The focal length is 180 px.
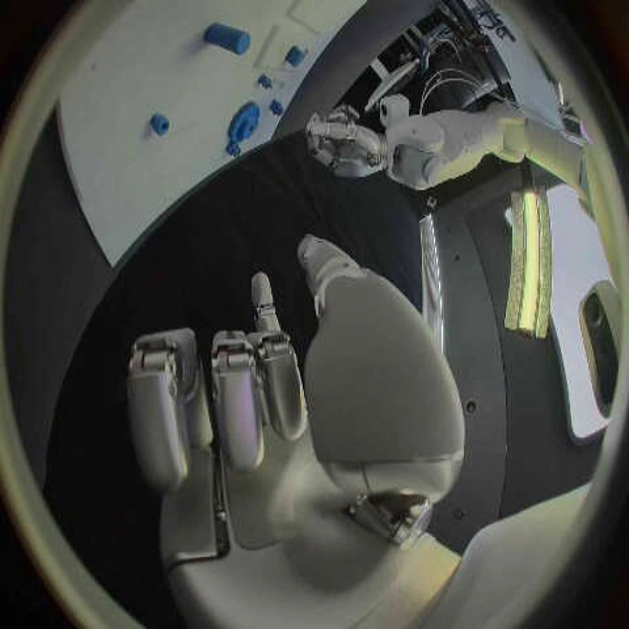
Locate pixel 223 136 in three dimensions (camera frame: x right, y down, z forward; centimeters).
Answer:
(-13.8, -22.9, 21.1)

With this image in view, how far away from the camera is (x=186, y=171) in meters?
0.196

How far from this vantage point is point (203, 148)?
194 millimetres

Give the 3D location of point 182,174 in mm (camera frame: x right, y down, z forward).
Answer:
(-189, -167, 194)

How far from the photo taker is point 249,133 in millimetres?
231

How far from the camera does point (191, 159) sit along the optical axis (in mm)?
189

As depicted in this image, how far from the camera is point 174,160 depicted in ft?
0.526

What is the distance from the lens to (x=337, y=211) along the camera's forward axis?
1233 millimetres

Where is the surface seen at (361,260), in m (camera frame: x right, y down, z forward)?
(0.404, -0.334, 1.318)

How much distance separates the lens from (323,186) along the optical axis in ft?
3.830

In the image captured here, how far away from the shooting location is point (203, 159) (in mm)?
212

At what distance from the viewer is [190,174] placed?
211 millimetres

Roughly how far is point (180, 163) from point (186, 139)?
0.031 m
